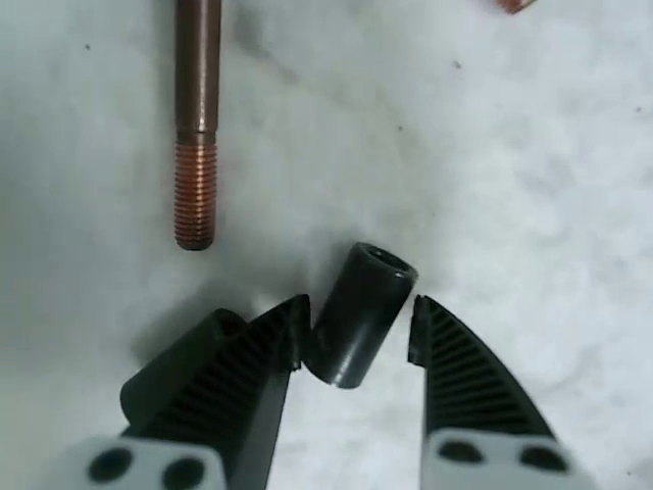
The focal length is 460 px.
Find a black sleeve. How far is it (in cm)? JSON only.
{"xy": [359, 315], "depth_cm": 10.8}
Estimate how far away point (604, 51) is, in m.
0.105
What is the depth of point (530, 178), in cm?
11.2
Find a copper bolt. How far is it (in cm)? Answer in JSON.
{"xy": [195, 123], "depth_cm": 10.0}
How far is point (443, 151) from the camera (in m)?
0.109
